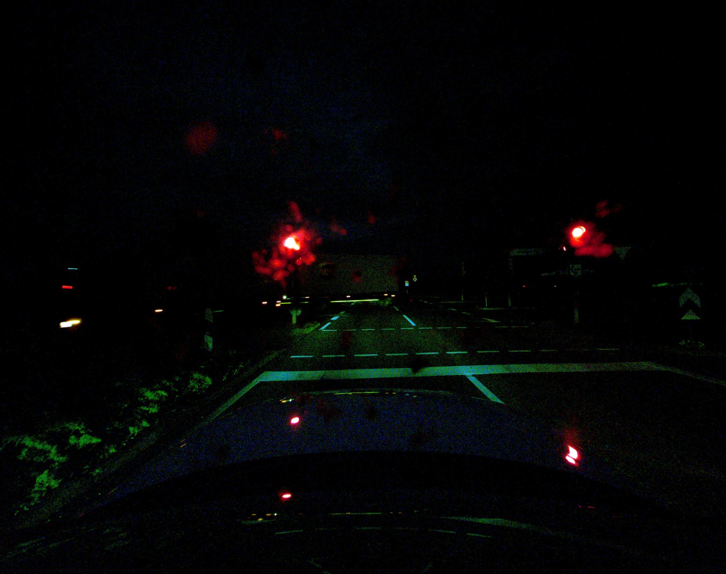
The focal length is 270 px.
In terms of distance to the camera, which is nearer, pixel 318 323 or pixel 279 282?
pixel 318 323

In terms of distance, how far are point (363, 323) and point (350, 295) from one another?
8.76m

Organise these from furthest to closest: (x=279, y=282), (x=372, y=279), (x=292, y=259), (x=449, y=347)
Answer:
(x=372, y=279)
(x=279, y=282)
(x=292, y=259)
(x=449, y=347)

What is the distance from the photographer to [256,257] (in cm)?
1619

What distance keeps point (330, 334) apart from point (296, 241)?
4325 mm

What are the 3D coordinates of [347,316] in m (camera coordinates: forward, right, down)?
(14.67, -1.11, 1.64)

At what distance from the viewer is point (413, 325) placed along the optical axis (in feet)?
34.5

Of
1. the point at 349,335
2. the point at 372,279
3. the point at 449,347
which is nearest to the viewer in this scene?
the point at 449,347

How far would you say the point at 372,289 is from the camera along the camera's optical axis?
20.2m

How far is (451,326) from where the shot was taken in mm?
10333

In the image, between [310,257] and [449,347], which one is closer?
[449,347]

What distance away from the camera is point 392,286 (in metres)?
20.7

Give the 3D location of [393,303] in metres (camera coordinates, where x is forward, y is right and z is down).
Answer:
(24.86, 2.31, 1.65)

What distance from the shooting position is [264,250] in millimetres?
16757

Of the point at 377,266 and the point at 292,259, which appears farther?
the point at 377,266

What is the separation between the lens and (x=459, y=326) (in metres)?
10.3

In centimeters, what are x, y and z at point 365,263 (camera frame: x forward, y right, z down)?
(2010, -17, -161)

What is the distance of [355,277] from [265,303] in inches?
252

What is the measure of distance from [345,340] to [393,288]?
43.4 ft

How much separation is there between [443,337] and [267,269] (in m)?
12.4

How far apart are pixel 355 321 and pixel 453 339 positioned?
17.5 ft

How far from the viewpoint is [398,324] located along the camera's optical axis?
36.1 ft

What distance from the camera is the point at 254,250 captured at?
16.2 metres
